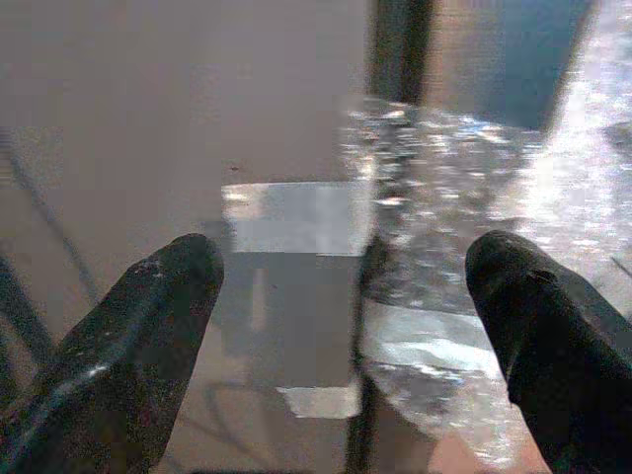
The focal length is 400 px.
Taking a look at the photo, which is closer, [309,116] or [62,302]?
[309,116]

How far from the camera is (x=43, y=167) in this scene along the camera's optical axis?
16.6 cm

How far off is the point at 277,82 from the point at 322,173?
0.036 meters

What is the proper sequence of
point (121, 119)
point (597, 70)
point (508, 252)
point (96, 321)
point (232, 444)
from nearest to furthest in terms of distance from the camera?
point (96, 321)
point (508, 252)
point (597, 70)
point (121, 119)
point (232, 444)

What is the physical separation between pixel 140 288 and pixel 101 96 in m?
0.107

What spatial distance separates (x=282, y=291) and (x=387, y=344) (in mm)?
57

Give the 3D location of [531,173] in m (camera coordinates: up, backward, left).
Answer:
(0.021, -0.136, -0.073)

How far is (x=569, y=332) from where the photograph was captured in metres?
0.063

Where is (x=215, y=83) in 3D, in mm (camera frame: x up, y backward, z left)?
(52, -136, 35)

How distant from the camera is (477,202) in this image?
0.144 m

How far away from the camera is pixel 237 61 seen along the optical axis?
13.1 centimetres

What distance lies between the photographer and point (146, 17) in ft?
0.411

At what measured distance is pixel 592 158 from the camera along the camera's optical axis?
0.138 m

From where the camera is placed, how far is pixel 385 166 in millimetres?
146

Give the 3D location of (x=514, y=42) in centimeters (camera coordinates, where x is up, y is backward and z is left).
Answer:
(5.7, -11.7, -5.8)

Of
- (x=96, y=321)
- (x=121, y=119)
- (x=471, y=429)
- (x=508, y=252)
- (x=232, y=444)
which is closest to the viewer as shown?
(x=96, y=321)

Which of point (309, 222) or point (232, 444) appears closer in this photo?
point (309, 222)

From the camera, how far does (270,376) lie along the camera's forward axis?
0.787 feet

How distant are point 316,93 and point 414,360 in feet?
0.431

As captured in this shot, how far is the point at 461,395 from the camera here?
19.2cm

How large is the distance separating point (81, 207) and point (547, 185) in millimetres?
190

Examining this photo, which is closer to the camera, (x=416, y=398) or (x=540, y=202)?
(x=540, y=202)

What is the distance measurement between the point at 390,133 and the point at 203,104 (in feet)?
0.218
